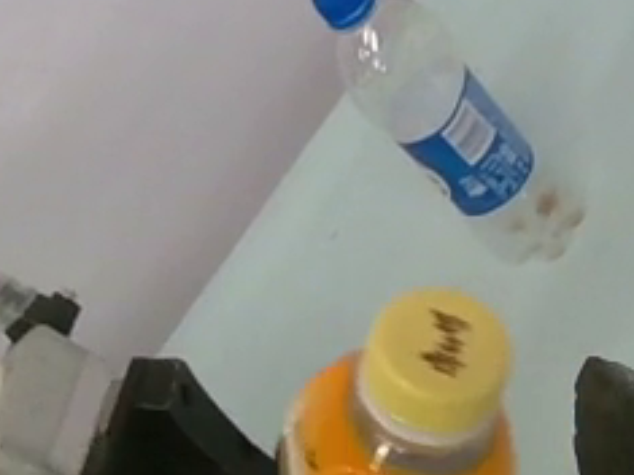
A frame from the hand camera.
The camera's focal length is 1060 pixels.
Is the width of the yellow-orange cap at 438,354 larger than 60 mm?
Answer:
no
Which direction in the image, down or up, should the bottle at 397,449 be moved toward the yellow-orange cap at 438,354?
Answer:
up
